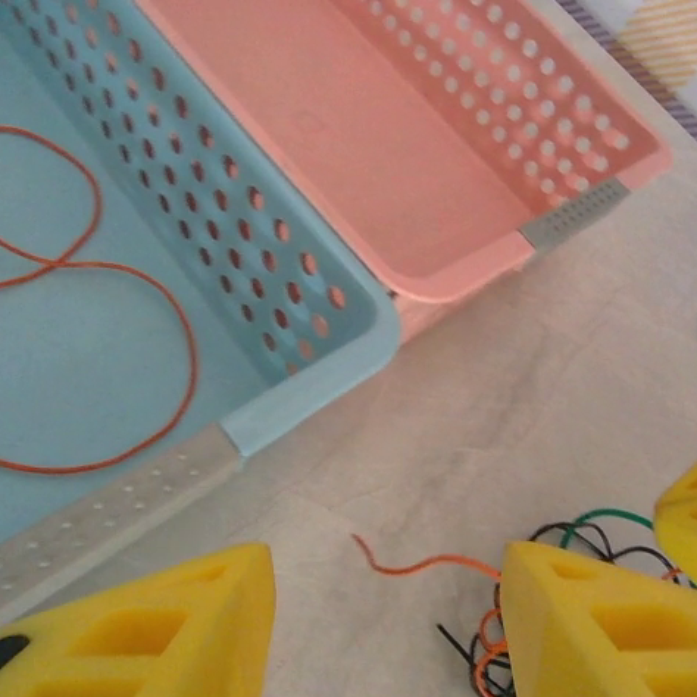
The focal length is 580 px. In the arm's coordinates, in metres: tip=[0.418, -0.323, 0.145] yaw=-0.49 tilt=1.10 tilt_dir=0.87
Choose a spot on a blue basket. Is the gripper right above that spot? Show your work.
Blue basket: at (290, 399)
Where the gripper would land: (250, 662)
Error right in the picture ~ -0.011 m (as if seen from straight overhead; perspective puts the point's pixel right of the landing spot)
Error up in the picture ~ 0.048 m
Picture right, in the arm's axes = (cos(yaw), sin(yaw)) = (cos(-0.49), sin(-0.49)) = (0.882, -0.471)
Picture up, in the arm's axes = (-sin(yaw), cos(yaw)) = (0.471, 0.882)
Move = error right * picture right + error up * picture up = -0.011 * (0.882, -0.471) + 0.048 * (0.471, 0.882) = (0.013, 0.048) m
Target = tip + move = (0.418, -0.323) + (0.013, 0.048) = (0.431, -0.275) m
Distance to move = sqrt(0.013**2 + 0.048**2) = 0.050 m
Lined up (within 0.02 m)? 0.050 >= 0.02, so no
